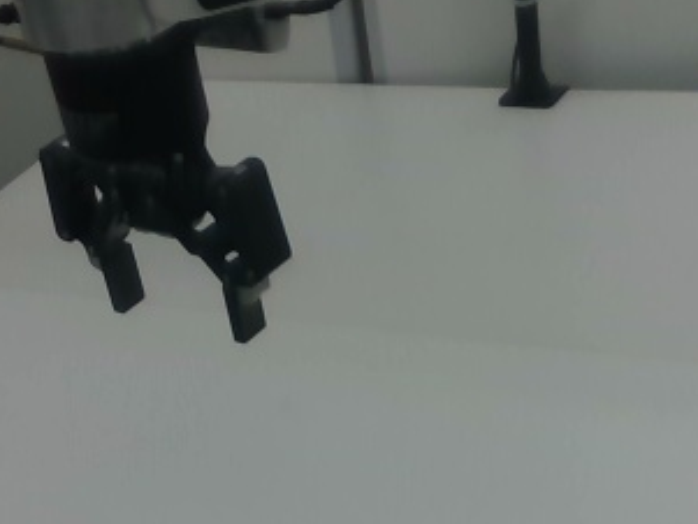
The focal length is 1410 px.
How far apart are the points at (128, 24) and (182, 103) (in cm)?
5.2
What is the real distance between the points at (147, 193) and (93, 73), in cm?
7.2
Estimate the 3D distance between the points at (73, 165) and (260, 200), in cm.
12.6
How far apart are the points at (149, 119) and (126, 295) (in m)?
0.145
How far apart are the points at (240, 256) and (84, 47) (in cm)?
12.8
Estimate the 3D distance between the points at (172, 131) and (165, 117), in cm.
0.8
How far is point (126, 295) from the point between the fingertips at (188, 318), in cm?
4.4
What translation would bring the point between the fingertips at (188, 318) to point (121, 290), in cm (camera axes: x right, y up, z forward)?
-4.0, 1.7, 1.4
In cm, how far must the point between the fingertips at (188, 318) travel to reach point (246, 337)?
4.9
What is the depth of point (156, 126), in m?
0.693
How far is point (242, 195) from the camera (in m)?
0.699
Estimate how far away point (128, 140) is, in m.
0.693
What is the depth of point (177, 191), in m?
0.721
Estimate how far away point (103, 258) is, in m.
0.791
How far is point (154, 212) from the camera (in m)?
0.729
